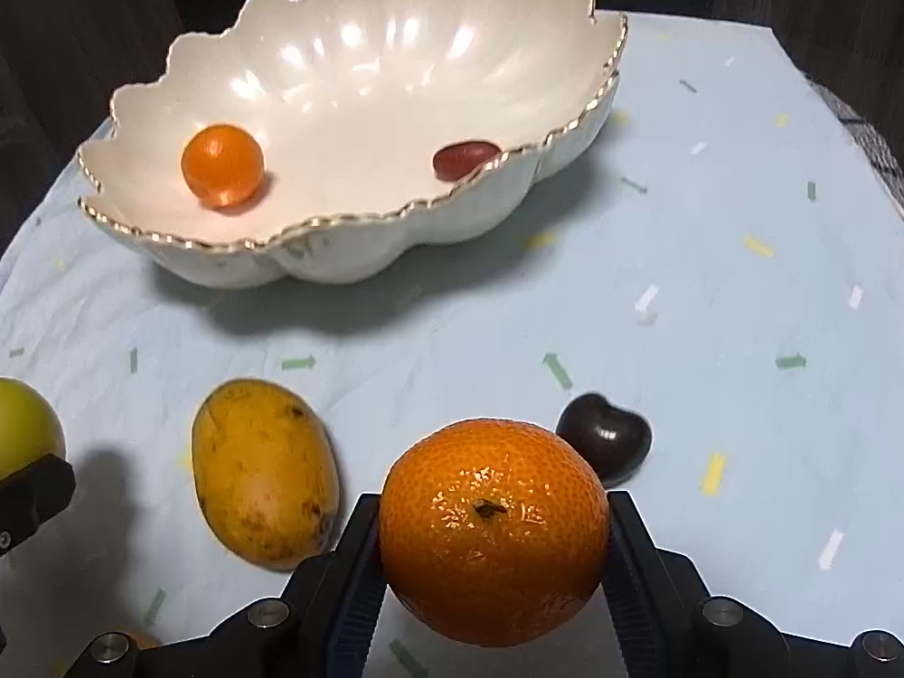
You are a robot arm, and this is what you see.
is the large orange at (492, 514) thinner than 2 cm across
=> No.
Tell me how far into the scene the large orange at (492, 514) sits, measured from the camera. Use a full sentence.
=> Looking through the camera, the large orange at (492, 514) is about 9.2 cm away.
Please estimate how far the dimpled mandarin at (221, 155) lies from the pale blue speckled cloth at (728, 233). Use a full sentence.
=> The pale blue speckled cloth at (728, 233) lies at a distance from the dimpled mandarin at (221, 155) of about 23.9 cm.
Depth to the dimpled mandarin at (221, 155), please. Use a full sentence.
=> The estimated depth of the dimpled mandarin at (221, 155) from the camera is 23.5 cm.
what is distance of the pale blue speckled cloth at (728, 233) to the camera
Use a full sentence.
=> Relative to the camera, the pale blue speckled cloth at (728, 233) sits at a depth of 23.1 cm.
